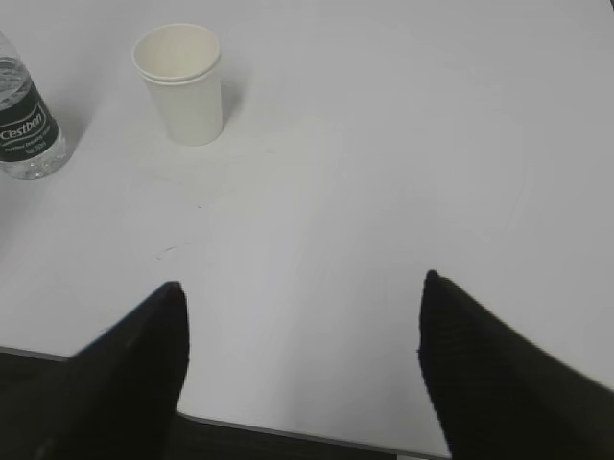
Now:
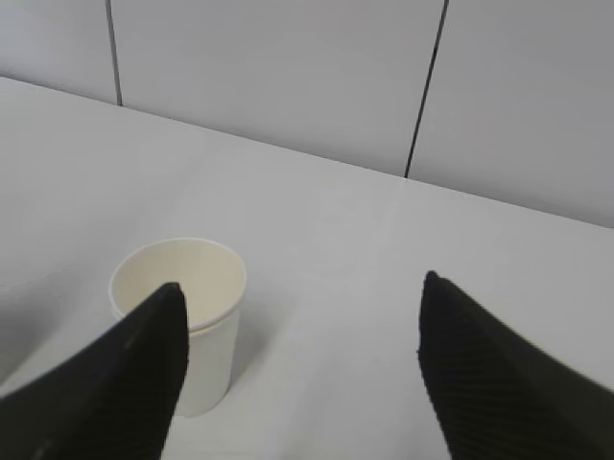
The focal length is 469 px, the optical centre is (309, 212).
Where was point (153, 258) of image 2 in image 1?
[154, 40]
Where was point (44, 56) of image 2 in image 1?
out of view
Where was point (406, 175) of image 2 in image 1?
out of view
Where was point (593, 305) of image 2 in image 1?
[465, 37]
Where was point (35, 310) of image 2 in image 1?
[70, 102]
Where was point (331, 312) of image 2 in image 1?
[282, 72]
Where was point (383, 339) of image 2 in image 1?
[320, 83]
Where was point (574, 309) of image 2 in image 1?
[451, 42]
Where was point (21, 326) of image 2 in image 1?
[67, 113]
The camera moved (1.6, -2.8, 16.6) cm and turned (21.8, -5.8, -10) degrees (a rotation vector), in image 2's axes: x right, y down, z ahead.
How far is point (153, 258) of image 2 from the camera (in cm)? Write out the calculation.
Same point in image 1: (154, 40)
Lens distortion: small
Without the rotation = (154, 40) rotated by (-21.8, 5.8, 10) degrees = (228, 209)
Shift in x = 228 − 153 = 75 px
Pixels from centre = 228 − 309 = -81 px
Depth = (focal length × move right − pixels from centre × move ahead) ÷ shift = (469 × 1.6 − (-81) × 16.6) ÷ 75 = (750.4 − (-1344.6)) ÷ 75 = 2095 ÷ 75 = 27.9 cm
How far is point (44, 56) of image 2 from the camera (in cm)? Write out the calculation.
Same point in image 1: out of view, so can't triangulate
Estimated depth ≈ 66.9 cm
